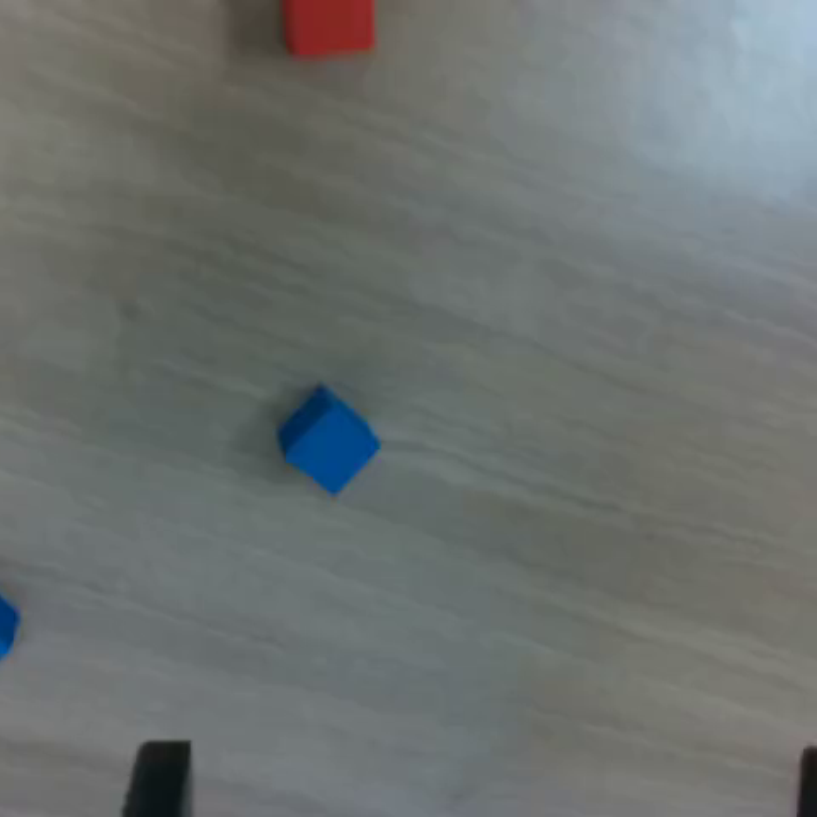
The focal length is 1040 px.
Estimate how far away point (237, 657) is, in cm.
42.6
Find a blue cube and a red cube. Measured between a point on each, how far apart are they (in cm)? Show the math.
Blue cube: at (327, 441), depth ≈ 36.8 cm
Red cube: at (324, 26), depth ≈ 32.0 cm
Gap across the image ≈ 12.9 cm
Depth gap = 36.8 - 32.0 = 4.8 cm
Straight-line distance = √(gap across the image² + depth gap²) = √(12.9² + 4.8²) = 13.8 cm
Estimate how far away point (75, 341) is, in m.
0.37
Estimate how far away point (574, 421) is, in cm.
40.3
